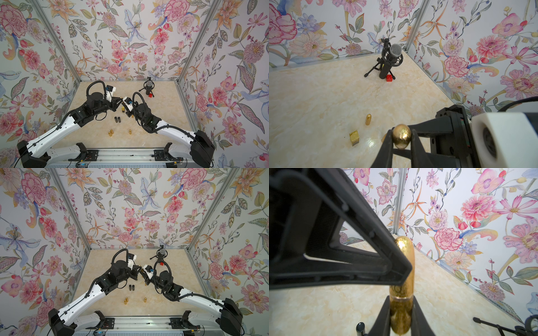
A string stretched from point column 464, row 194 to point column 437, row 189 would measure 0.147 m.
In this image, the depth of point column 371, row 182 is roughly 0.562 m.
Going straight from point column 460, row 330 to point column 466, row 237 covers 0.386 m.
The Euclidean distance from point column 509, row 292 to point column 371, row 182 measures 0.870 m.
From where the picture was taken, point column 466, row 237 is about 0.491 m away.
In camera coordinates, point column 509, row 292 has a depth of 0.420 m.
